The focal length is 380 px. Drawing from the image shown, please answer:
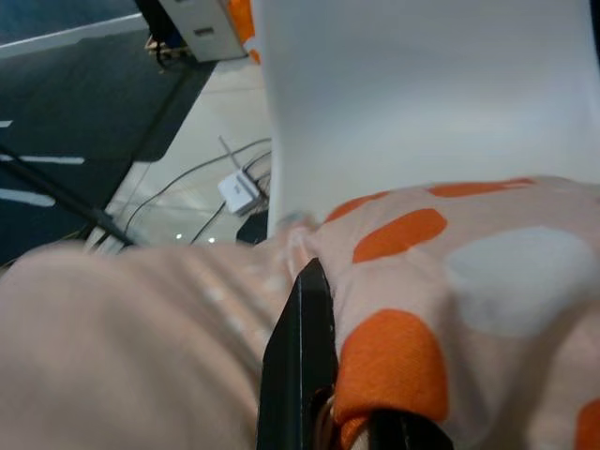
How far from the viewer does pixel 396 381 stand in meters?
0.06

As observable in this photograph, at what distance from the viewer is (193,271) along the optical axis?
12.3cm

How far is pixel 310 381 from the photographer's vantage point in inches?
2.61

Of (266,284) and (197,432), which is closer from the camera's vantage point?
(197,432)

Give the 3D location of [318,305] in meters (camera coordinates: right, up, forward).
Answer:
(0.004, -0.018, 0.080)

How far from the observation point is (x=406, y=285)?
7.0 cm

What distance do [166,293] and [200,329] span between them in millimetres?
18

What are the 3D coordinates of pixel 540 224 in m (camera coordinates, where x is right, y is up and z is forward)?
(0.051, -0.001, 0.079)

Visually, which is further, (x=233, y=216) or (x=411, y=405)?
(x=233, y=216)

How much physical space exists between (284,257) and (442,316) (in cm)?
7.0

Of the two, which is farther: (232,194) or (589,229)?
(232,194)

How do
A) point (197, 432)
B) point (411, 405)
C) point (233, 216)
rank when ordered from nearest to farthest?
point (411, 405) < point (197, 432) < point (233, 216)

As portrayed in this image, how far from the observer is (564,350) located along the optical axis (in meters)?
0.07

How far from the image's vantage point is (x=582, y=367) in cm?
7.0

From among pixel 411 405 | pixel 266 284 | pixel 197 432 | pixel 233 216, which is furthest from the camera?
pixel 233 216

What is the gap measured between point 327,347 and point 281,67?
0.48 m

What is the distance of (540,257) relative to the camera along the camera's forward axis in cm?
7.3

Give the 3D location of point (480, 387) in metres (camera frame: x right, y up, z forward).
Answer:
(0.032, -0.029, 0.066)

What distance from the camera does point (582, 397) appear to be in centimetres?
7.1

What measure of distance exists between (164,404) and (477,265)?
74mm

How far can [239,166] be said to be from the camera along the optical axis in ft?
4.39

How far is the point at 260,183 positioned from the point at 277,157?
697 millimetres
